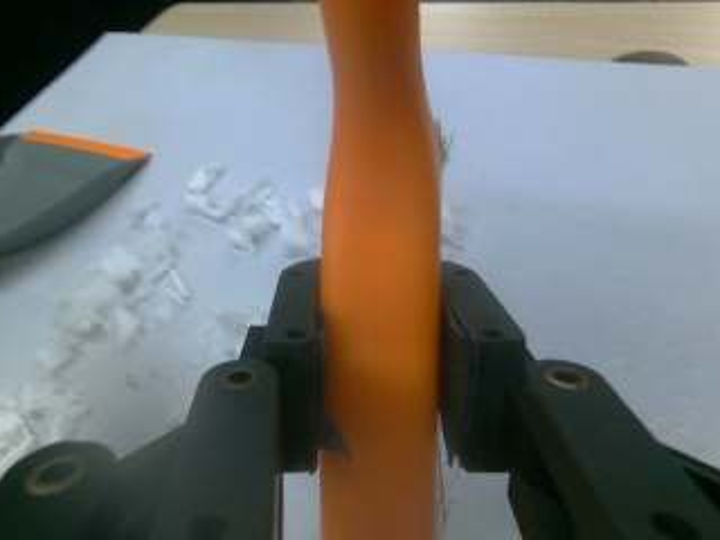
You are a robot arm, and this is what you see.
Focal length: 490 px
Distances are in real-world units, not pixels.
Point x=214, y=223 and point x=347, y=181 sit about 9.8 in from each other.
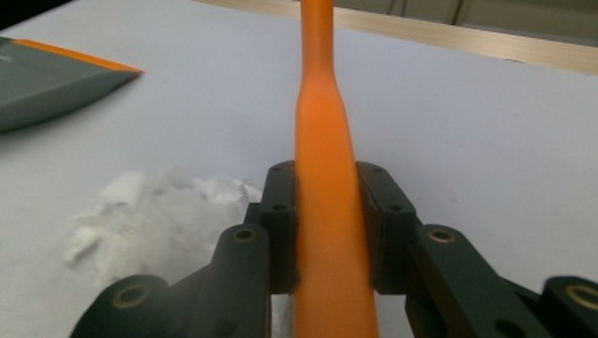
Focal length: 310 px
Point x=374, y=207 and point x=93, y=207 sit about 7.1 in from each other.
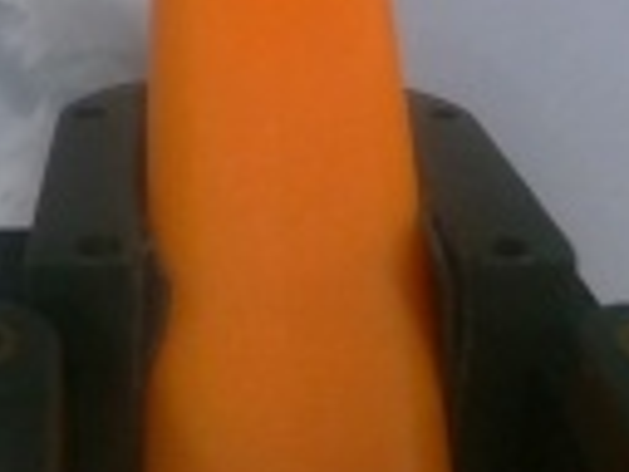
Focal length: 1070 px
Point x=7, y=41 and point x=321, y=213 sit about 3.8 in from each other.
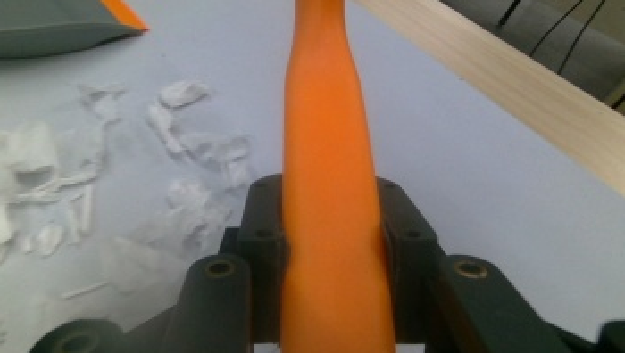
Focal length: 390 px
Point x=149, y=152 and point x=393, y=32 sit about 7.9 in from each other.
